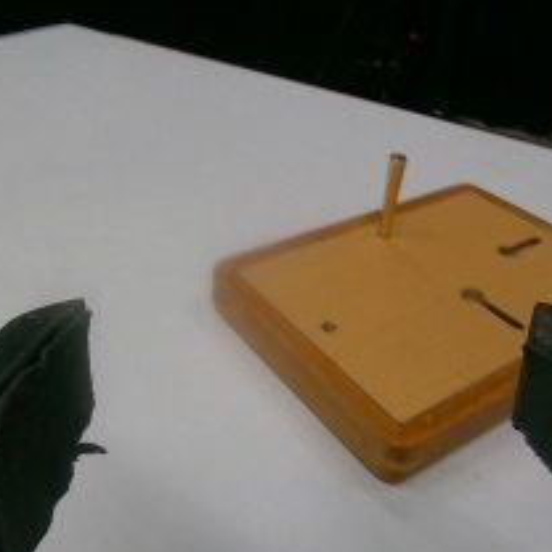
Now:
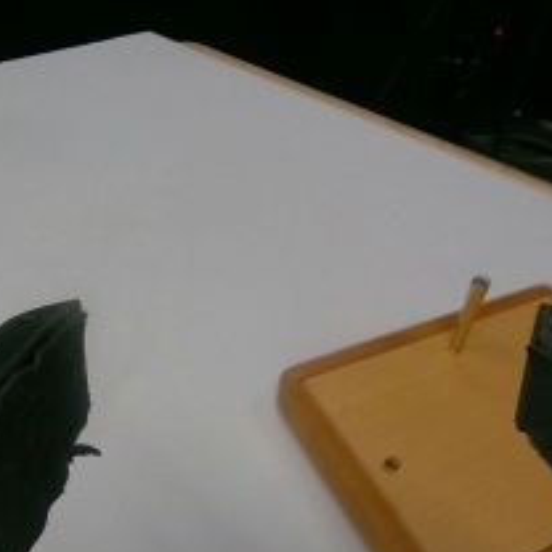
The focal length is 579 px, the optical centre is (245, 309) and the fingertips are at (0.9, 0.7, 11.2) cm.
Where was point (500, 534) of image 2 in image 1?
[436, 373]
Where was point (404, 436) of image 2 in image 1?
[339, 306]
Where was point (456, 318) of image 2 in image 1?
[383, 213]
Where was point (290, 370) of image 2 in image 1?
[222, 263]
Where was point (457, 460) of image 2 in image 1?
[392, 320]
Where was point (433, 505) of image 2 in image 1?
[371, 356]
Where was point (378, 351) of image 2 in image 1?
[308, 243]
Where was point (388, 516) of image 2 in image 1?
[328, 368]
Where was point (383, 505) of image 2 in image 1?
[323, 360]
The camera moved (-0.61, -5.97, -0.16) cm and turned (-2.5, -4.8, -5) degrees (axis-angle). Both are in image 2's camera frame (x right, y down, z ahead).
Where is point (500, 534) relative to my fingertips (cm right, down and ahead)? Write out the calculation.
Same point in image 1: (436, 373)
Lens distortion: small
With the camera's turn undone = (436, 373) rotated by (2.5, 4.8, 5) degrees = (485, 368)
Disparity in y = 368 - 534 = -166 px
Pixels from centre = 368 - 309 = 59 px
Depth = (focal length * move down - pixels from centre * move ahead) / disparity = (579 * (-5.97) - 59 * (-0.16)) / (-166) = (-3456.63 - (-9.44)) / (-166) = -3447.19 / (-166) = 20.8 cm
Right of the camera = (x - centre x) * depth / focal length = (500 - 245) * 20.8 / 579 = 9.2 cm
Down from the camera = (y - centre y) * depth / focal length = (534 - 309) * 20.8 / 579 = 8.1 cm
From the fingertips = (right, down, depth) - fingertips = (9.2, 8.1, 20.8) - (0.9, 0.7, 11.2) = (8.3, 7.4, 9.6) cm
If I closed now, would that point be between the fingertips? no
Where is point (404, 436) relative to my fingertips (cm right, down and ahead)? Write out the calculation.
Same point in image 1: (339, 306)
Lens distortion: small
With the camera's turn undone = (339, 306) rotated by (2.5, 4.8, 5) degrees = (391, 291)
Disparity in y = 291 - 436 = -145 px
Pixels from centre = 291 - 309 = -18 px
Depth = (focal length * move down - pixels from centre * move ahead) / disparity = (579 * (-5.97) - (-18) * (-0.16)) / (-145) = (-3456.63 - 2.88) / (-145) = -3459.51 / (-145) = 23.9 cm
Right of the camera = (x - centre x) * depth / focal length = (404 - 245) * 23.9 / 579 = 6.6 cm
Down from the camera = (y - centre y) * depth / focal length = (436 - 309) * 23.9 / 579 = 5.2 cm
From the fingertips = (right, down, depth) - fingertips = (6.6, 5.2, 23.9) - (0.9, 0.7, 11.2) = (5.7, 4.5, 12.7) cm
If I closed now, would that point be between the fingertips? no
